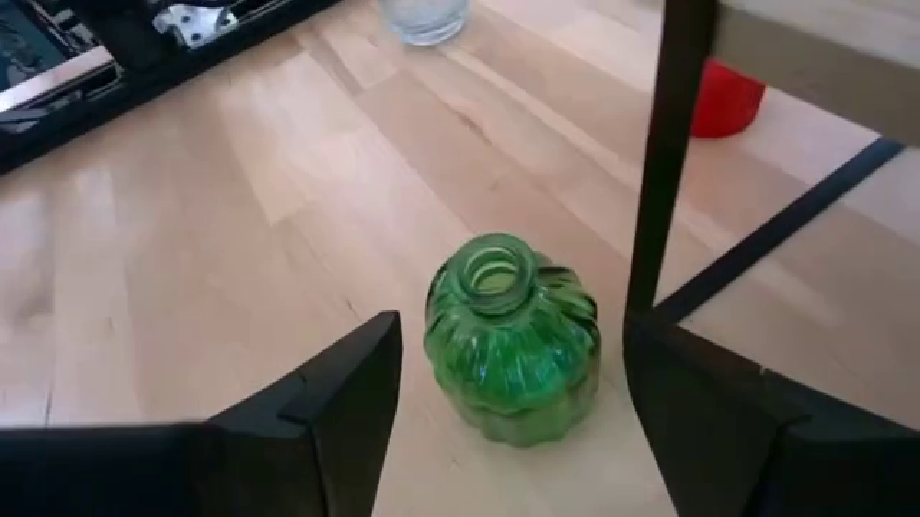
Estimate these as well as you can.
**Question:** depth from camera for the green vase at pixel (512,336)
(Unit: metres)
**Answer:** 0.149

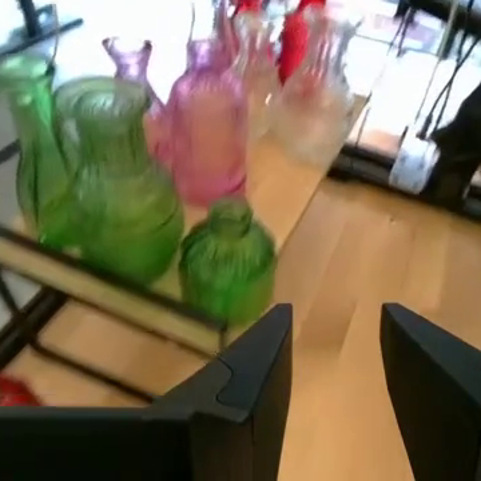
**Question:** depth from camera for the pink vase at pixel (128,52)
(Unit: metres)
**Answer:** 0.316

